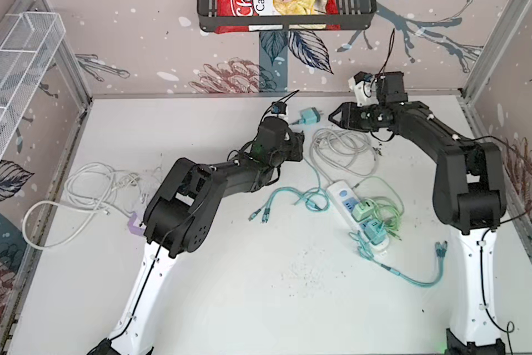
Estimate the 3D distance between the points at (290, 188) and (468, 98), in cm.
68.3
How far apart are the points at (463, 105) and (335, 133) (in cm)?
47.3
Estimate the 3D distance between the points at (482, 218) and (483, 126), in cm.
68.1
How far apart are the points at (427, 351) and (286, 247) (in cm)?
34.3
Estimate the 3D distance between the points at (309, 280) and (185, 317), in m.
0.278
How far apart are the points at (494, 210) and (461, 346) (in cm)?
23.1
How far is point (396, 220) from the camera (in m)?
0.948
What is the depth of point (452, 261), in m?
0.668
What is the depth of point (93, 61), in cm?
119.7
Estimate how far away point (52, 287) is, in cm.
88.4
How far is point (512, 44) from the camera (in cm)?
111.0
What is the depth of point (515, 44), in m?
1.102
